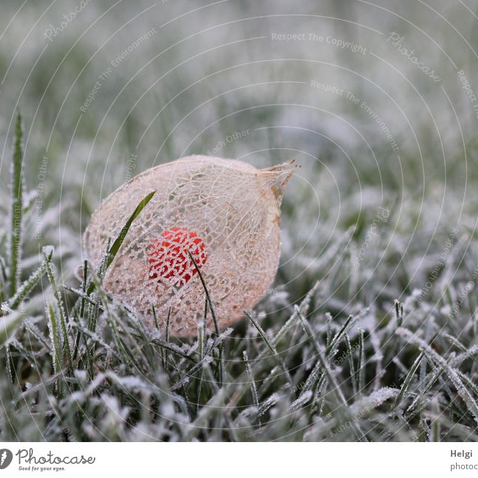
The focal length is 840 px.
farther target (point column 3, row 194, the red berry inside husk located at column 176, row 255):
Point column 3, row 194.
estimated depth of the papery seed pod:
0.179 m.
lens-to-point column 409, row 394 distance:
0.187 m.
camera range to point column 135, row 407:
0.179 m.
